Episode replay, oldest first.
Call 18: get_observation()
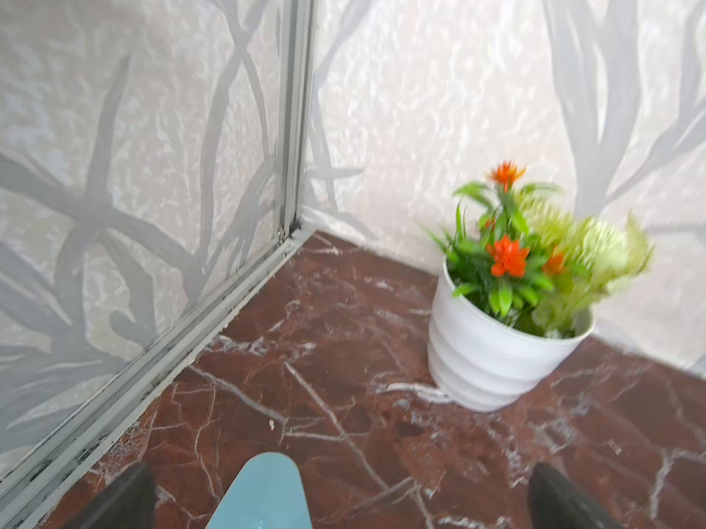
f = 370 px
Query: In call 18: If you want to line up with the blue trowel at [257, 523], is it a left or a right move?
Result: Left.
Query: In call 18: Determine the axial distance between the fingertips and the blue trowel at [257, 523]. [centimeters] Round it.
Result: About 8 centimeters.
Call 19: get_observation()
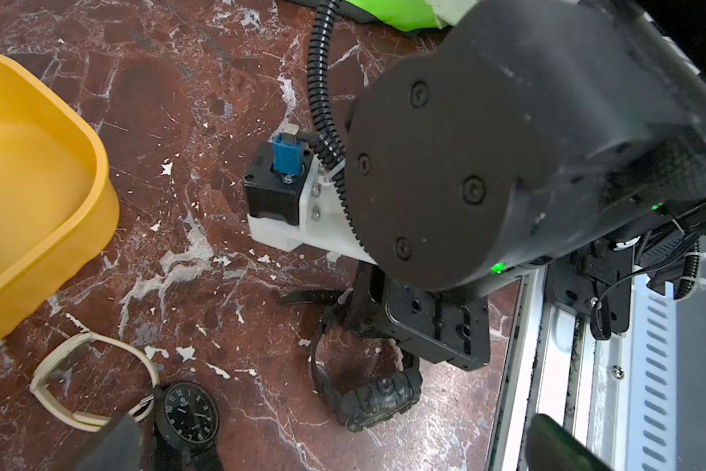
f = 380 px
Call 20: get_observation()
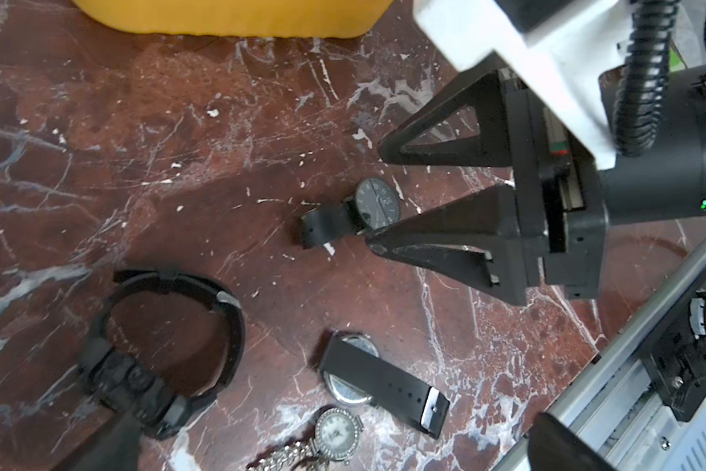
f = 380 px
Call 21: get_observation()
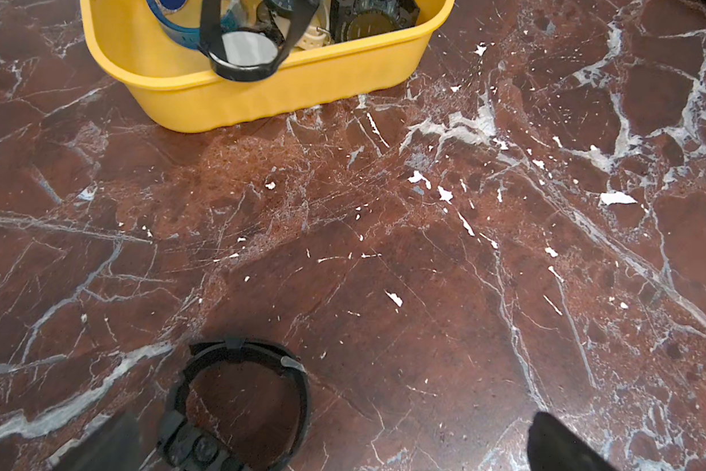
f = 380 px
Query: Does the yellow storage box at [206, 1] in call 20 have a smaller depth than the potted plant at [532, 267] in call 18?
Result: Yes.
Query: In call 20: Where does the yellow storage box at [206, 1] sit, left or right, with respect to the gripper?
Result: Left.
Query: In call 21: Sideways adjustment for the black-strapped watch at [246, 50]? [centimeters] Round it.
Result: Left: 5 centimeters.
